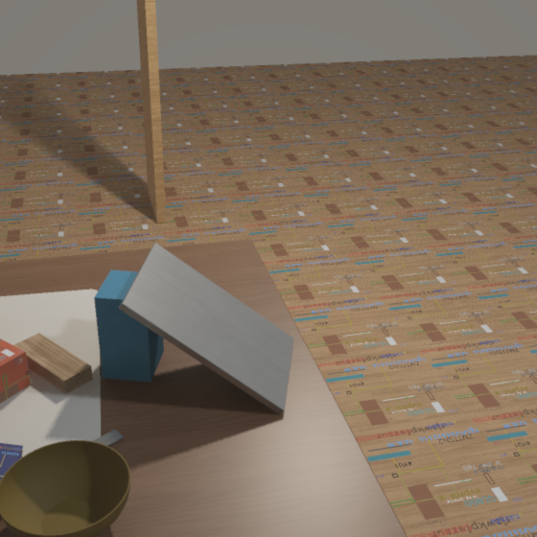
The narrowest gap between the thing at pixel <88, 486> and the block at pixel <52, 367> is 6 inches.
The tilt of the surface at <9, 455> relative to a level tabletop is 11°.
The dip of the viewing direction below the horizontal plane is 28°.
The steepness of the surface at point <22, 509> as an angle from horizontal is 44°.
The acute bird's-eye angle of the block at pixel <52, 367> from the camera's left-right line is 41°.
